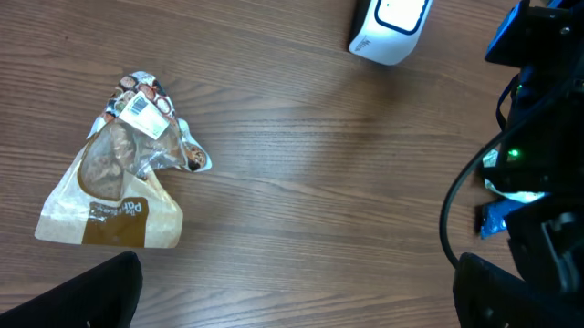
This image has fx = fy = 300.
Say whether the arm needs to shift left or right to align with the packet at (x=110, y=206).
To center on the packet, the arm must translate left.
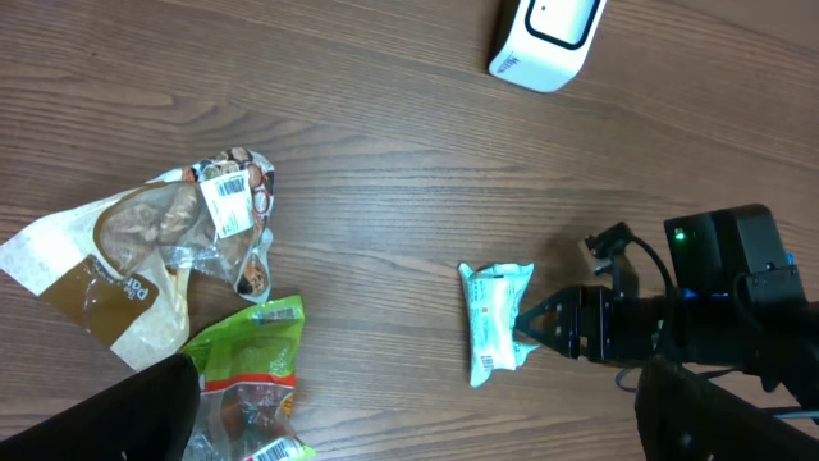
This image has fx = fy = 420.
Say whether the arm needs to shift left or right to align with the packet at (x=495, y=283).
To center on the packet at (x=495, y=283), the arm must translate right.
